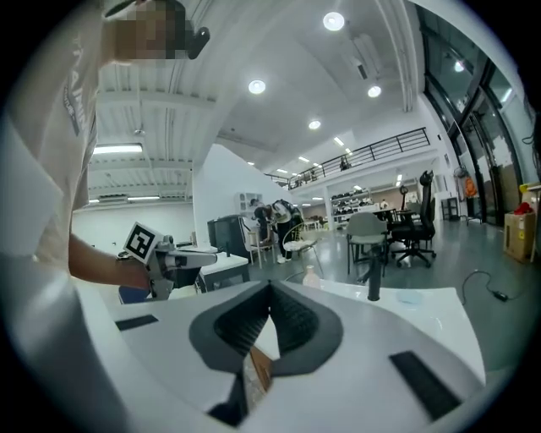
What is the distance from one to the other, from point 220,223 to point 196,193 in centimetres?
87.6

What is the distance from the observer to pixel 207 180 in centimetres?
305.5

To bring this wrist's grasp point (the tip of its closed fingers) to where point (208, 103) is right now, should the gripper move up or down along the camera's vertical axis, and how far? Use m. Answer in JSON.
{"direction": "up", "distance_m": 1.611}

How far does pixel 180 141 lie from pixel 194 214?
1511mm

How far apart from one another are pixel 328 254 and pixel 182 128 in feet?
11.953

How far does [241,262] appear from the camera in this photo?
3.713 ft

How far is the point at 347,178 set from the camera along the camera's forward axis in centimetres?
501.9

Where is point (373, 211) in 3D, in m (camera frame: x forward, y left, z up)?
(1.476, -1.376, 0.077)

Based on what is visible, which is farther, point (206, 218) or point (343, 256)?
point (206, 218)

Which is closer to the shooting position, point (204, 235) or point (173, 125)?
point (173, 125)

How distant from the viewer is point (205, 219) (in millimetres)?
2573

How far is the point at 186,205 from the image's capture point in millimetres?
4688

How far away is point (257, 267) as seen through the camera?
2278 mm

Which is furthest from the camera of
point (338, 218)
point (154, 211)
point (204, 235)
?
point (338, 218)

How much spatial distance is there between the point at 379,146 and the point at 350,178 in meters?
1.874

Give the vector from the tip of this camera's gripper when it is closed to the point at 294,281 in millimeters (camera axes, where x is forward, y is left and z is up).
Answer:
(1477, -307, -807)

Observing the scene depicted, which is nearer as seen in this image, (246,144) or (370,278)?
(370,278)

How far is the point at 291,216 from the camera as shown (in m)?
2.426

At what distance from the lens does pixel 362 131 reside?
4.767 meters

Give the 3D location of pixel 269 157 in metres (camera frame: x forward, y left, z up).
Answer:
(7.946, 0.181, 3.866)

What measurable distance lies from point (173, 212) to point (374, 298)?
232.83 inches

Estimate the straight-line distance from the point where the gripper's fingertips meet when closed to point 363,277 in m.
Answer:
0.364

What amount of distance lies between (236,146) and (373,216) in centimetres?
722.4

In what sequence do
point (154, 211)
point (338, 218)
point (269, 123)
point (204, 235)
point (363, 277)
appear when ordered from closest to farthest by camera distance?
point (363, 277) → point (204, 235) → point (154, 211) → point (269, 123) → point (338, 218)

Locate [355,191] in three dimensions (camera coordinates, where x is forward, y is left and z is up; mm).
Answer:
(5111, -3753, 1129)

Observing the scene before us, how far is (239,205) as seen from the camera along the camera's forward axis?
3.783 m

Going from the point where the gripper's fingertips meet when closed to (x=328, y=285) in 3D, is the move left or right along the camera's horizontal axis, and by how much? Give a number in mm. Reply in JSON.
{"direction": "right", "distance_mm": 261}
